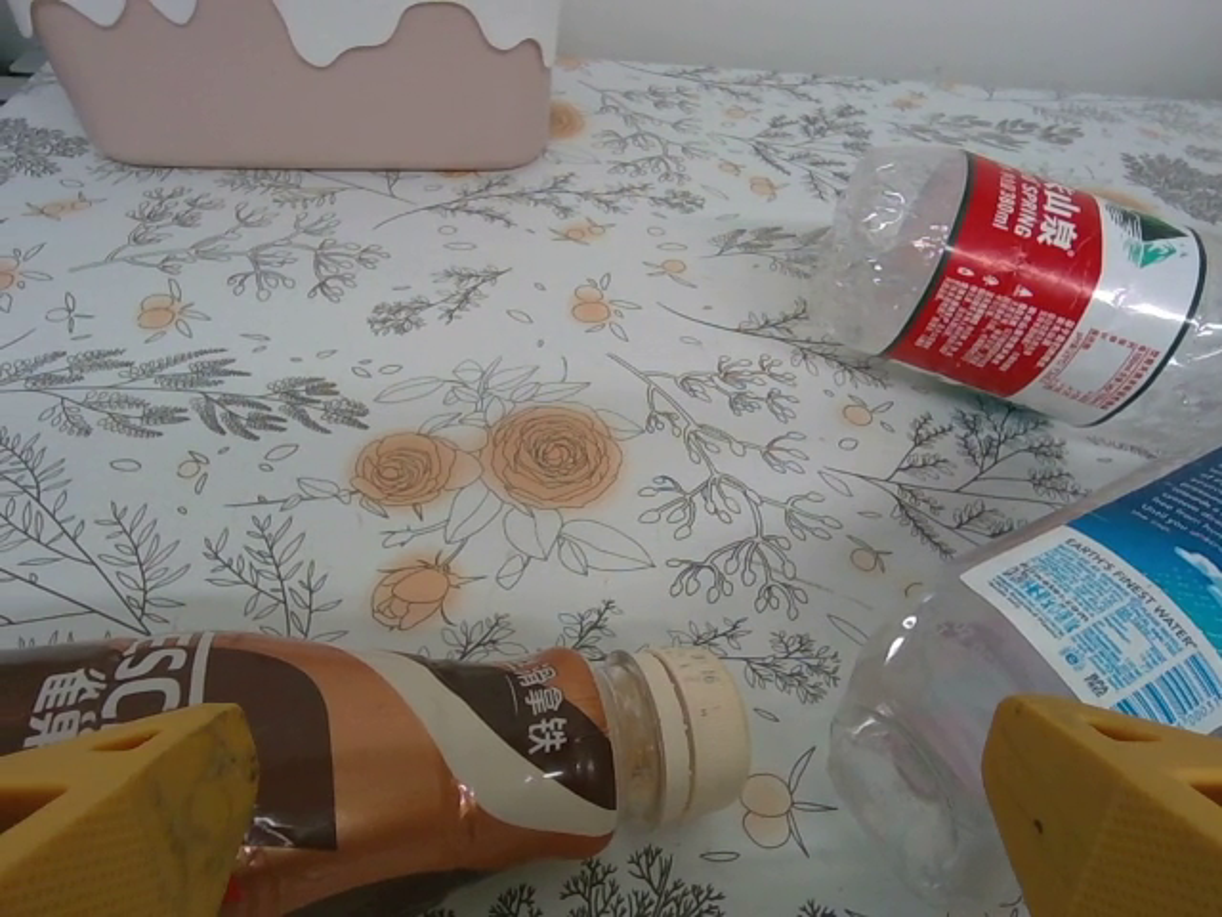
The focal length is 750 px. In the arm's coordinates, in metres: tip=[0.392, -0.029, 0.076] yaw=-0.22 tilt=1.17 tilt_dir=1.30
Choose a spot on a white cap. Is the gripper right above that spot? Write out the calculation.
White cap: at (701, 715)
Spot straight below the gripper: (595, 833)
Error right in the image ≈ 0.019 m
Error up in the image ≈ 0.020 m
Image right, in the arm's axes = (cos(yaw), sin(yaw)) = (cos(-0.22), sin(-0.22)) = (0.976, -0.218)
Image up, in the arm's axes = (-sin(yaw), cos(yaw)) = (0.218, 0.976)
Move = error right × image right + error up × image up = 0.019 × (0.976, -0.218) + 0.020 × (0.218, 0.976) = (0.023, 0.015) m
Target = tip + move = (0.392, -0.029) + (0.023, 0.015) = (0.415, -0.014) m
Distance to move = √(0.023² + 0.015²) = 0.027 m
Lined up (within 0.02 m)? 0.027 ≥ 0.02, so no
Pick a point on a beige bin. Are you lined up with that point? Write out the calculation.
Beige bin: at (239, 85)
Spot straight below the gripper: (595, 833)
Error right in the image ≈ -0.129 m
Error up in the image ≈ 0.244 m
Image right, in the arm's axes = (cos(yaw), sin(yaw)) = (cos(-0.22), sin(-0.22)) = (0.976, -0.218)
Image up, in the arm's axes = (-sin(yaw), cos(yaw)) = (0.218, 0.976)
Move = error right × image right + error up × image up = -0.129 × (0.976, -0.218) + 0.244 × (0.218, 0.976) = (-0.073, 0.266) m
Target = tip + move = (0.392, -0.029) + (-0.073, 0.266) = (0.319, 0.237) m
Distance to move = √((-0.073)² + 0.266²) = 0.276 m
Lined up (within 0.02 m)? 0.276 ≥ 0.02, so no
